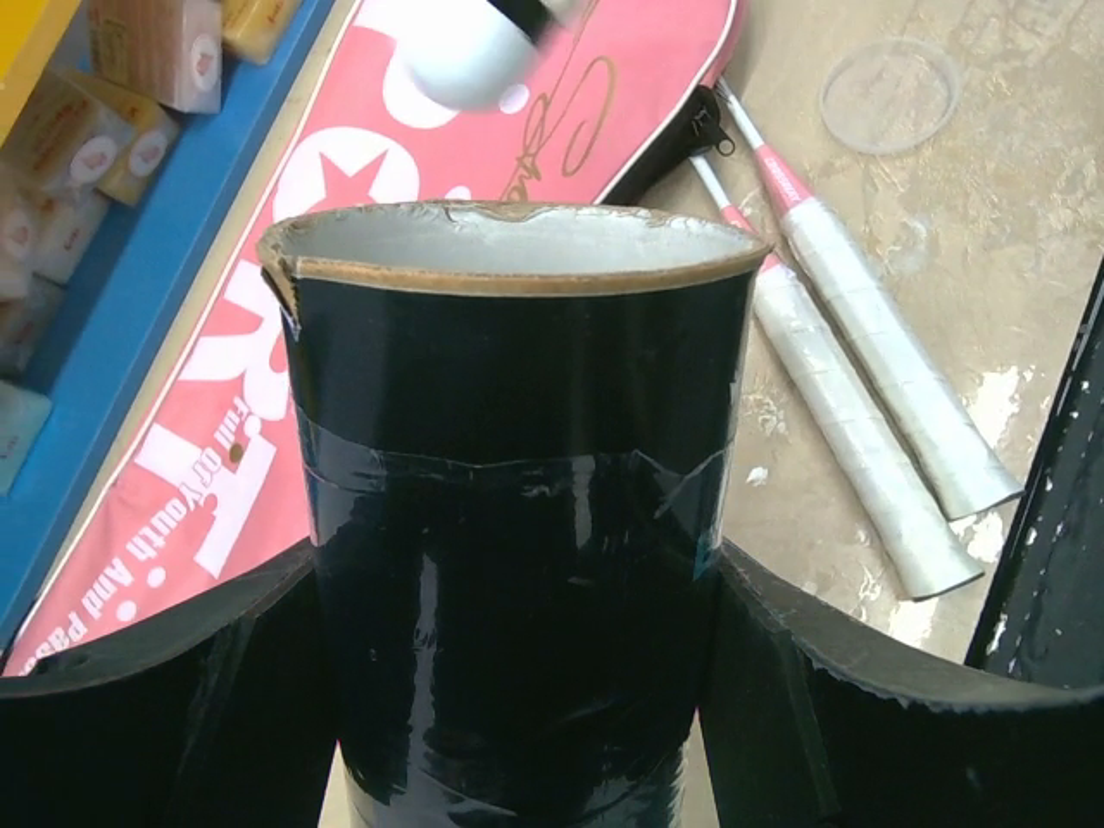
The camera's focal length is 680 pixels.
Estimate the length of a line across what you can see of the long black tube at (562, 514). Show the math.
Real span ≈ 5.9 cm
Endpoints: (313, 514), (720, 514)
Span in the image = 720 - 313 = 407 px
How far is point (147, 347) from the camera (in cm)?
44.1
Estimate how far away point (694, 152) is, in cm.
35.3
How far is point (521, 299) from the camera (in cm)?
7.1
